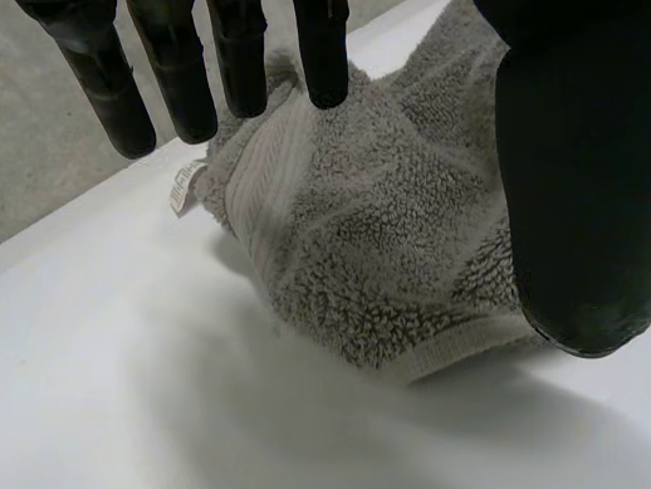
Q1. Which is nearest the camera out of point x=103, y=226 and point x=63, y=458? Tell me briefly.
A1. Closer: point x=63, y=458

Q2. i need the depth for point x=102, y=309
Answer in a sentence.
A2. The depth is 353 millimeters.

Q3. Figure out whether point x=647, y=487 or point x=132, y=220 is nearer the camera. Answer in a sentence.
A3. Point x=647, y=487 is closest.

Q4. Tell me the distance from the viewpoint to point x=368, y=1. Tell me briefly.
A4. 827 millimeters or so.

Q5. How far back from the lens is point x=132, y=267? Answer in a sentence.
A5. It's about 392 millimeters away.

